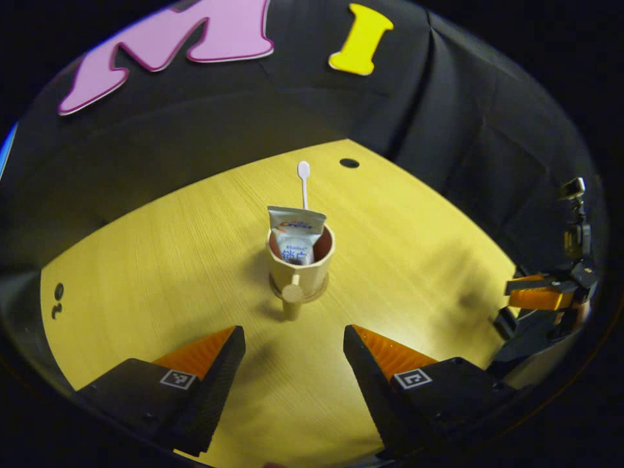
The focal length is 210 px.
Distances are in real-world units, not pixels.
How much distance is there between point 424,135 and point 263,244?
0.708 meters

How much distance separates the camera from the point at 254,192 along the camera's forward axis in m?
0.436

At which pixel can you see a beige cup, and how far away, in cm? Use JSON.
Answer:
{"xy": [301, 262], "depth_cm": 20.5}

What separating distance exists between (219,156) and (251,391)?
501 millimetres

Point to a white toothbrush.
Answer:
[303,175]

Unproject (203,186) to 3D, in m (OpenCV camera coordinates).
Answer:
(-0.257, -0.130, 0.436)

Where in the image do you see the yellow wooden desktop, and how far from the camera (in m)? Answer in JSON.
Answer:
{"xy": [171, 259], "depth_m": 0.306}

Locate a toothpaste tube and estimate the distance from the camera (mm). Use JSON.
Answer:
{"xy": [295, 235], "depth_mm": 189}

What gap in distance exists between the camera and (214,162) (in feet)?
1.346

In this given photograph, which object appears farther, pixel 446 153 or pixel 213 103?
pixel 446 153

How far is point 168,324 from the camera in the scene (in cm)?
23.1

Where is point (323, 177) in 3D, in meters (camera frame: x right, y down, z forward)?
(0.029, -0.158, 0.493)

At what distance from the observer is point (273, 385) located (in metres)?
0.199

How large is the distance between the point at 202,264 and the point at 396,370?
327mm

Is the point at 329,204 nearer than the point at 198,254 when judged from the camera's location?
No

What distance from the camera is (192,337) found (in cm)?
22.7

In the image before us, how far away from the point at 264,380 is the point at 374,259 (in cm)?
27.8

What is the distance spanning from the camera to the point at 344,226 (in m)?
0.391

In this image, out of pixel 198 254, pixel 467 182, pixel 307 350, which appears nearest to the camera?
pixel 307 350

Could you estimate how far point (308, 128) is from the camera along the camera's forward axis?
0.482 m

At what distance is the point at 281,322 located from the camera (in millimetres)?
264

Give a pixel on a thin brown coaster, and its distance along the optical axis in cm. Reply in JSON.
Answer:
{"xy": [315, 296], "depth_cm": 29.6}
